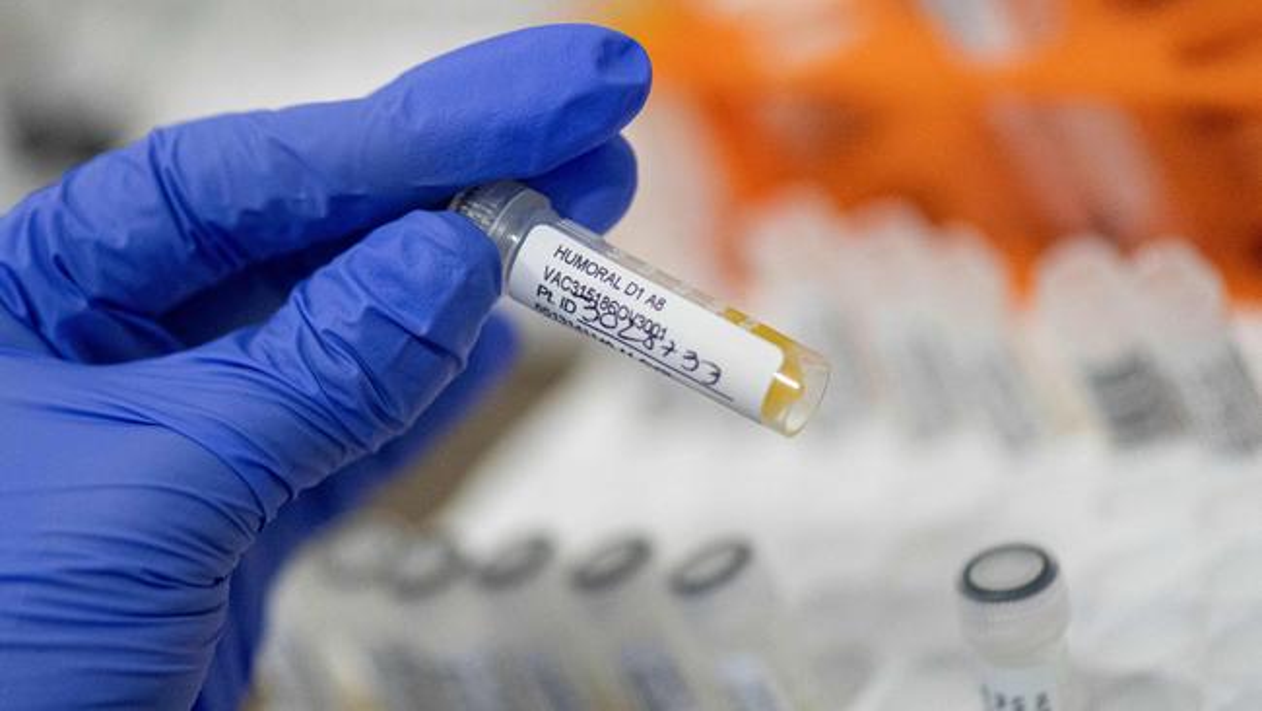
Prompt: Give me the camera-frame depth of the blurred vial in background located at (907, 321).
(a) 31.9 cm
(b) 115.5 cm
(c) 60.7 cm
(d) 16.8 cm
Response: (a)

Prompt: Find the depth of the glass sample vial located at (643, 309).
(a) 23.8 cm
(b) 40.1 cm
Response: (a)

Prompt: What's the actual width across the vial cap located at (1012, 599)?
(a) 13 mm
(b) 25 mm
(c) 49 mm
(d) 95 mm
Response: (a)

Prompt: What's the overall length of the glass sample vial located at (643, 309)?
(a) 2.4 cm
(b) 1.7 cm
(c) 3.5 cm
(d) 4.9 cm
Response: (d)

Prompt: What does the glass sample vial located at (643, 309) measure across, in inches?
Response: 0.4 in.

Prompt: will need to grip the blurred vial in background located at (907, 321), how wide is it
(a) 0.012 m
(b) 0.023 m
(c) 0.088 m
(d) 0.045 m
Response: (a)

